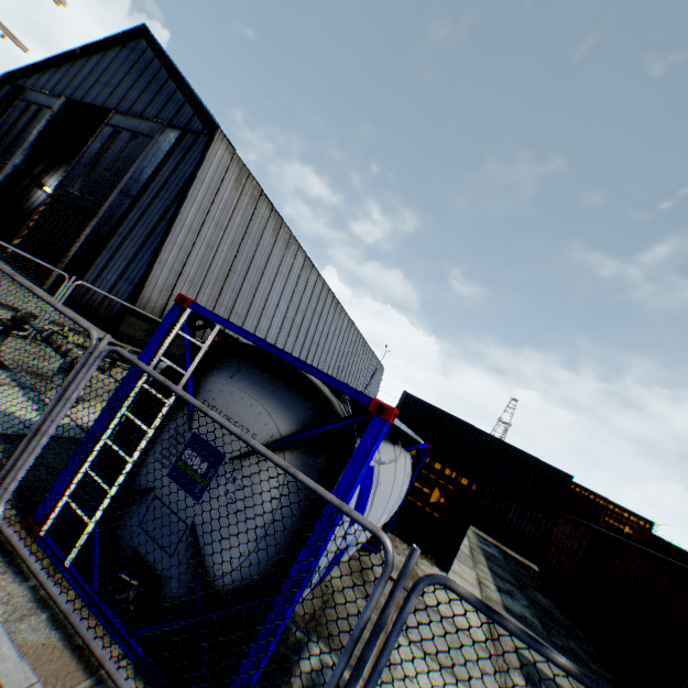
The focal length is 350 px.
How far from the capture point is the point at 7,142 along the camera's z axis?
22843 mm

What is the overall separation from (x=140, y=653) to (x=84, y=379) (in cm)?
262

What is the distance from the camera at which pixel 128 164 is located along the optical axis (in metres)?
18.5

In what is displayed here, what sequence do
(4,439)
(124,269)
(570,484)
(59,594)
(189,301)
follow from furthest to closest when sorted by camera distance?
1. (570,484)
2. (124,269)
3. (4,439)
4. (189,301)
5. (59,594)

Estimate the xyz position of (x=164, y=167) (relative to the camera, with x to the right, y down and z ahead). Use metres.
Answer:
(-9.14, -8.94, 17.80)

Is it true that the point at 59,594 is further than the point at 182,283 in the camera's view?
No

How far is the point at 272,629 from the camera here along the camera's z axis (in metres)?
2.87

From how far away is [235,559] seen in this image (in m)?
3.21

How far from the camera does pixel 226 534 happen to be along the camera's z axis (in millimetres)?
3252

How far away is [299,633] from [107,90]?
1164 inches

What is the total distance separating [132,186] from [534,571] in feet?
96.8

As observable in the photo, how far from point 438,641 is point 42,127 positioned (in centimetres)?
3247

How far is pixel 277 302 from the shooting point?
25179 millimetres

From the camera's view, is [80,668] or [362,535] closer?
[80,668]

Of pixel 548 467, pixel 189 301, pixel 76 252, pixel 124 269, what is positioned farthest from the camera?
pixel 548 467

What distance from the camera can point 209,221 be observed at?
17762 millimetres

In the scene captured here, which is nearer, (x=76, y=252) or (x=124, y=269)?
(x=124, y=269)

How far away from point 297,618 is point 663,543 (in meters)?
37.5

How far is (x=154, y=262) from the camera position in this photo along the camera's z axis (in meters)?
15.3

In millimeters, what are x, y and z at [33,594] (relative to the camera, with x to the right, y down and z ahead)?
(-2796, 2256, 3183)

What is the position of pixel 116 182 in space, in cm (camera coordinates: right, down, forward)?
(-1189, -842, 1826)

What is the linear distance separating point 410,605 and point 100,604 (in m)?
2.99

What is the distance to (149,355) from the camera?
4110 millimetres
